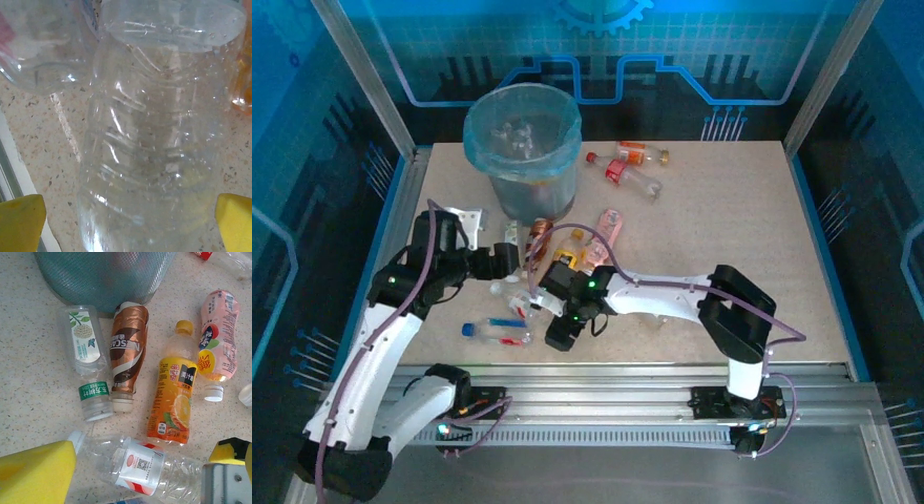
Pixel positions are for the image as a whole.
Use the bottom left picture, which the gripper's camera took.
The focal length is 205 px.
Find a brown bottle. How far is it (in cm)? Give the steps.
Position in the image: (126, 354)
Edge pixels: (121, 411), (132, 301)
Size in pixels = √((132 − 121)² + (411 − 301)²) = 111 px
Physical size ≈ 16.2 cm
Depth = focal length × physical size / size in pixels = 205 × 16.2 / 111 = 29.9 cm
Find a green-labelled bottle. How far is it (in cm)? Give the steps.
Position in the image: (86, 364)
Edge pixels: (74, 305), (102, 418)
Size in pixels = √((102 − 74)² + (418 − 305)²) = 116 px
Physical size ≈ 16.2 cm
Depth = focal length × physical size / size in pixels = 205 × 16.2 / 116 = 28.6 cm
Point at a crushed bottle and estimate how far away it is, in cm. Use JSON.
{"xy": [141, 462], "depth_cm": 24.7}
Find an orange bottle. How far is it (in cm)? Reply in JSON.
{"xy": [173, 401], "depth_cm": 28.7}
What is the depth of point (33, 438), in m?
0.274
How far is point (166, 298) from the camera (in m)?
0.410
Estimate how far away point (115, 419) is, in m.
0.313
